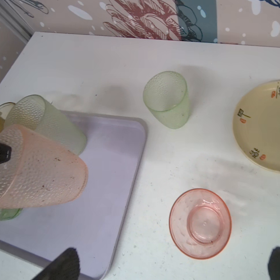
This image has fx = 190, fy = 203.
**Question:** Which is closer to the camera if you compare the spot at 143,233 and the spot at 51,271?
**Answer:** the spot at 51,271

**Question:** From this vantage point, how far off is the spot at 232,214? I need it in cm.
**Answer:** 27cm

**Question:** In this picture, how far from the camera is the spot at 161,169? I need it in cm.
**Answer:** 34cm

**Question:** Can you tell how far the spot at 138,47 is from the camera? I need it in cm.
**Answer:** 49cm

